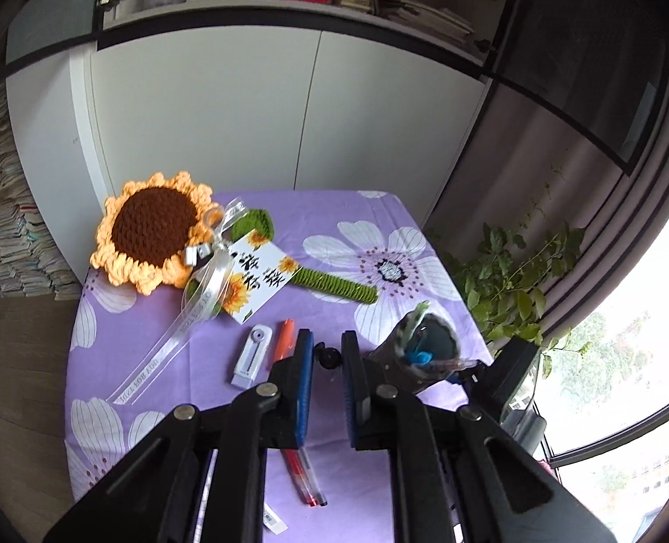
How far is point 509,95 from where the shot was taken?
1.877 feet

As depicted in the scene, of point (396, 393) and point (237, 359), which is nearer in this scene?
point (396, 393)

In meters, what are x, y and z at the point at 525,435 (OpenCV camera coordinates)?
(0.160, 0.137, 0.153)

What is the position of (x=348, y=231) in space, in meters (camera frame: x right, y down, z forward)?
(0.023, -0.067, 0.452)

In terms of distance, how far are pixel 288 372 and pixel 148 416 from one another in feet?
0.80

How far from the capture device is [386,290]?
1.269ft

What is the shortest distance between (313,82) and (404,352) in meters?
0.58

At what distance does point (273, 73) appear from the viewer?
0.46 metres

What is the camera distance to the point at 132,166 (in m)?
0.50

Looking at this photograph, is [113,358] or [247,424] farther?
[113,358]

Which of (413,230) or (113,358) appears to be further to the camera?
(413,230)

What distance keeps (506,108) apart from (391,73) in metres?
0.40

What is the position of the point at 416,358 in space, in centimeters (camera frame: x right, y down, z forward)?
(6.8, 7.3, 21.1)

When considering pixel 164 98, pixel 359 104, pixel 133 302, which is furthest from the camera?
pixel 359 104

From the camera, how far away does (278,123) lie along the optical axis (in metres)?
0.56

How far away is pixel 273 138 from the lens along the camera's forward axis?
1.929 ft

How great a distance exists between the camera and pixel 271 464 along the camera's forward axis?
21.1cm

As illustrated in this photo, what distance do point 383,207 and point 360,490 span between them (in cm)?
47.5

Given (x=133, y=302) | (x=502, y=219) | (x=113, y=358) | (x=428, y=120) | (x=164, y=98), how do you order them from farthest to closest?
(x=502, y=219), (x=428, y=120), (x=164, y=98), (x=133, y=302), (x=113, y=358)

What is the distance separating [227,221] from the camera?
347 mm

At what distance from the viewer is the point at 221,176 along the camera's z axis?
2.041 ft

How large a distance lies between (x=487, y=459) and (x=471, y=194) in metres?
0.95

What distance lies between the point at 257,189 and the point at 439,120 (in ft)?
1.84
